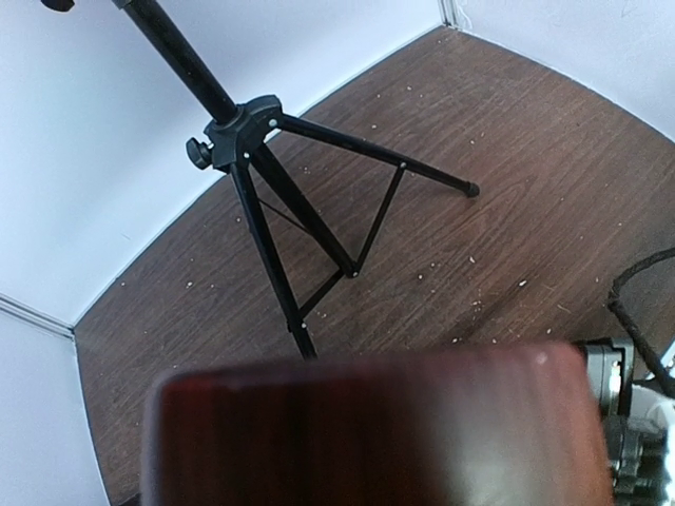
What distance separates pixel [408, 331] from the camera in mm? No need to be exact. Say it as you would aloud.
Four hundred six millimetres.
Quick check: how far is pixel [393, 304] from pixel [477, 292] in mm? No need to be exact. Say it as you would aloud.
One hundred one millimetres.
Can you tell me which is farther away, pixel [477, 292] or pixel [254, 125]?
Pixel [477, 292].
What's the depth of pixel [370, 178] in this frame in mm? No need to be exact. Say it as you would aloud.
Five hundred twenty-six millimetres.
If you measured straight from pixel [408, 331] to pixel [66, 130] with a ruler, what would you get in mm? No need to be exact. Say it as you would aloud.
Six hundred thirty-four millimetres.
